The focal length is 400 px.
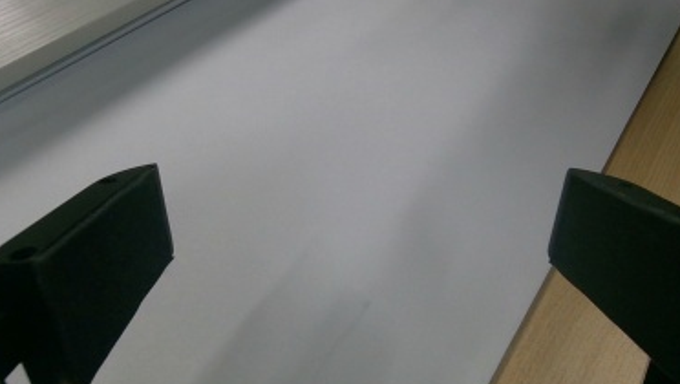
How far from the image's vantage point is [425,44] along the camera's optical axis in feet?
0.74

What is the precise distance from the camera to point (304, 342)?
0.13 metres

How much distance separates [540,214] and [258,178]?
11.8 centimetres

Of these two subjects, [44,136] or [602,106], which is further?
[602,106]

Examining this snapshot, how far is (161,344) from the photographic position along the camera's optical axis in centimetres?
12.8

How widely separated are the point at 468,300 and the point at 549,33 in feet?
0.60

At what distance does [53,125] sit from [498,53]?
9.07 inches

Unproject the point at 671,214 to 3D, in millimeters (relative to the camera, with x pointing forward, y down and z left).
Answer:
(63, 4, -52)

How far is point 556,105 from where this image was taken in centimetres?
20.2

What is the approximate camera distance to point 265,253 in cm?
14.8

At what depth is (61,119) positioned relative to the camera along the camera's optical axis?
18.2 cm

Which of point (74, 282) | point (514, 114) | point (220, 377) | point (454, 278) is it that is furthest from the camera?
point (514, 114)

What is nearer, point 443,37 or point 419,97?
point 419,97

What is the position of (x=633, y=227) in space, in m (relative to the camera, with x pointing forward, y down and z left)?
(0.068, 0.006, -0.050)

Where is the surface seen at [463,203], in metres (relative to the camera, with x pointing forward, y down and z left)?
(0.165, 0.005, -0.051)

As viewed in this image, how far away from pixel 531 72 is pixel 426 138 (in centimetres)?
8.1

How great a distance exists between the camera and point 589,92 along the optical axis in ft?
0.69

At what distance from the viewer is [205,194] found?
6.37 inches

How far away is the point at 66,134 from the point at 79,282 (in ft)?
0.47

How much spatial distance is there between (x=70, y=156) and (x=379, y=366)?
0.507 feet

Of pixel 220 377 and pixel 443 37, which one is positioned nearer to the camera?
pixel 220 377

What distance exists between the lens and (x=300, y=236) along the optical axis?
153 millimetres

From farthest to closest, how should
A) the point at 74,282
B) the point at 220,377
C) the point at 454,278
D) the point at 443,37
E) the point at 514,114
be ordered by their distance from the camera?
the point at 443,37 → the point at 514,114 → the point at 454,278 → the point at 220,377 → the point at 74,282
